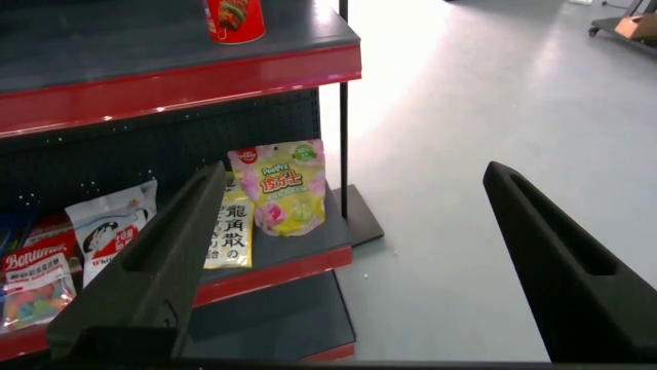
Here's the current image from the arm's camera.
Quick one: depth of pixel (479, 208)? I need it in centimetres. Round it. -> ~150 centimetres
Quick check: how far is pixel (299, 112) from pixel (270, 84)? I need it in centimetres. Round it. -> ~45 centimetres
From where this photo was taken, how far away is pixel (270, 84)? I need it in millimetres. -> ~378 millimetres
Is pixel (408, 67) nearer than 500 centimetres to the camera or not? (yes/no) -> Yes
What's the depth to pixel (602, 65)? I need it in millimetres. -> ~2386 millimetres
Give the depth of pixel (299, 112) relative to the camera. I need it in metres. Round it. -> ~0.83 metres
